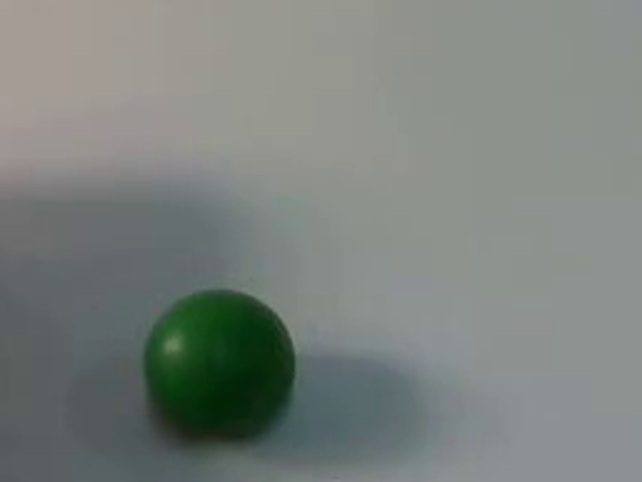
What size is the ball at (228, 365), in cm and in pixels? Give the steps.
Real span ~ 4.4 cm
Endpoints: (143, 365), (296, 365)
Span in pixels = 296 - 143 = 153 px
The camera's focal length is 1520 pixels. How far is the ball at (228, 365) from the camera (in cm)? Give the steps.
Depth = focal length * real span / span in pixels = 1520 * 4.4 / 153 = 43.7 cm
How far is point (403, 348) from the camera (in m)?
0.49
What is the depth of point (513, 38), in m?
0.59
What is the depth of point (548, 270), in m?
0.51
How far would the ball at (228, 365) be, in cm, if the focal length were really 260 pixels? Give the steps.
Depth = focal length * real span / span in pixels = 260 * 4.4 / 153 = 7.5 cm
